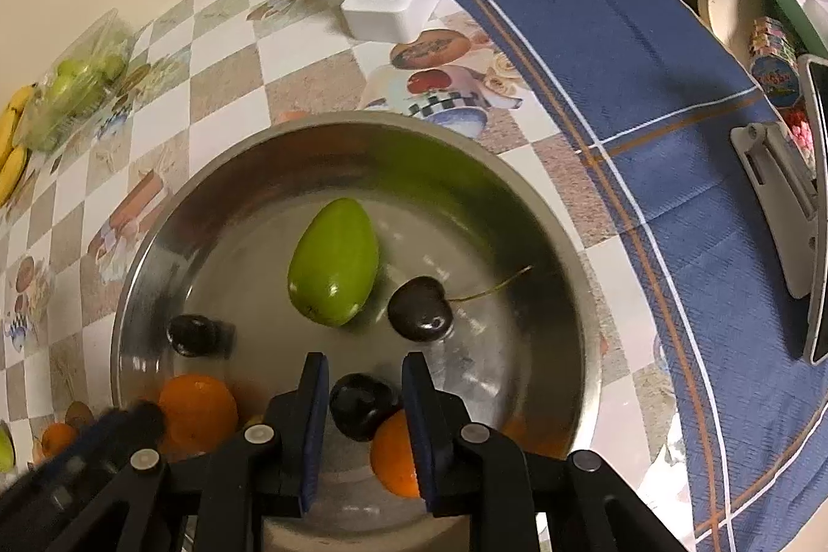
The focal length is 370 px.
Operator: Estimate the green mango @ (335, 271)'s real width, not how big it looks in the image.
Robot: 36mm.
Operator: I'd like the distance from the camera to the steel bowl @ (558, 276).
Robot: 128mm.
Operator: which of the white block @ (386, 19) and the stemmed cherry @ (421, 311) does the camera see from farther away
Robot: The white block.
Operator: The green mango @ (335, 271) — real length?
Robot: 52mm.
